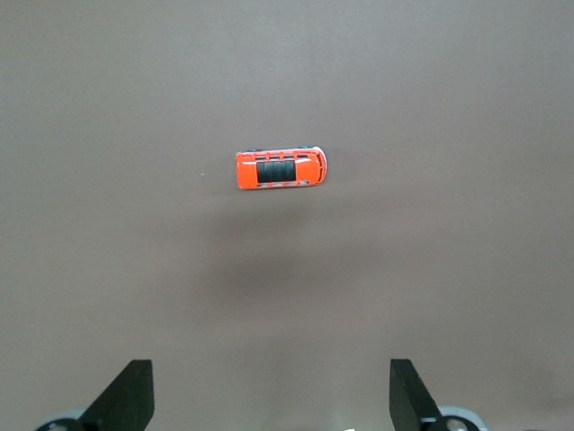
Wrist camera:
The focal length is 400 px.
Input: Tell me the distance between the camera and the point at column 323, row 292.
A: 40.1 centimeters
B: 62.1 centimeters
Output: B
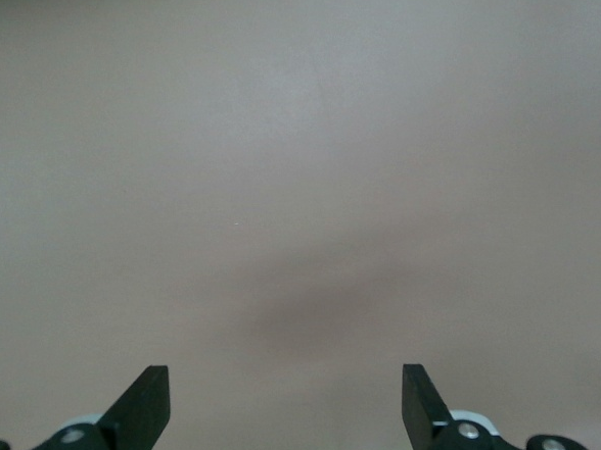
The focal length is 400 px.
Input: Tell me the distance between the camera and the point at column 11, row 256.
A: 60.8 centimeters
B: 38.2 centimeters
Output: A
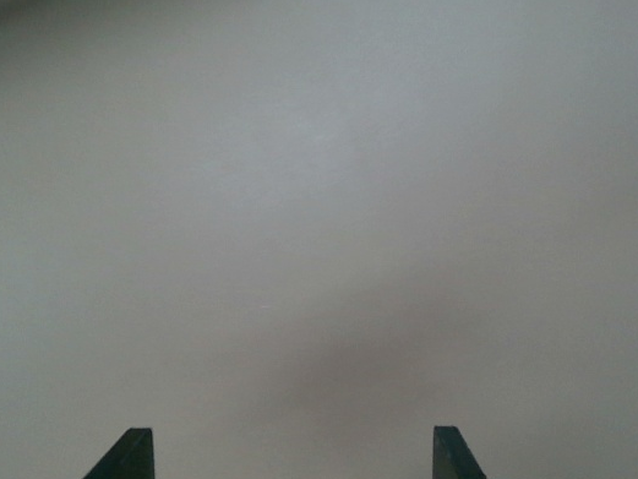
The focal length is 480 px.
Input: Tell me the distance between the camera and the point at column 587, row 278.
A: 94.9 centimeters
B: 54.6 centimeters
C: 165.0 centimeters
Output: B
